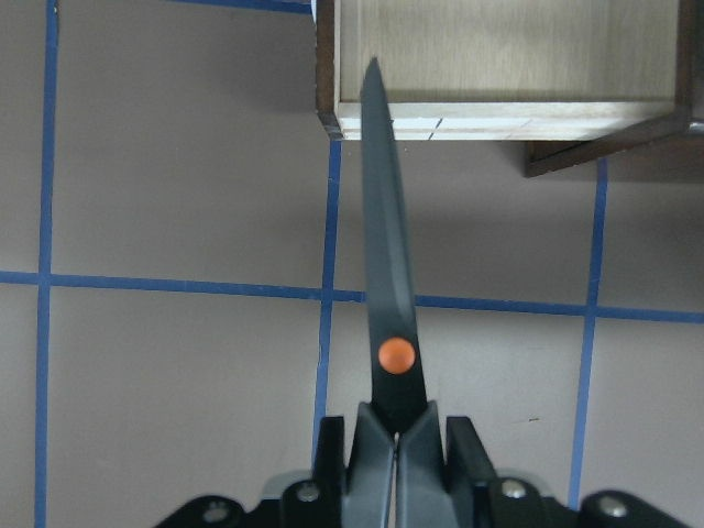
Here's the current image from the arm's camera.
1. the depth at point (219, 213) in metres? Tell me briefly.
Its depth is about 0.437 m.
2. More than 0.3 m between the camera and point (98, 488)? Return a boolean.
True
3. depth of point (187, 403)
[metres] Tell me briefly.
Maybe 0.446 m.
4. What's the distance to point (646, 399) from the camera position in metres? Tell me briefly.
0.472 m or so.
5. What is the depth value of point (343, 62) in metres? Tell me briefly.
It's roughly 0.286 m from the lens.
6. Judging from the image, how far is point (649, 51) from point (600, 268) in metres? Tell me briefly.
0.202 m
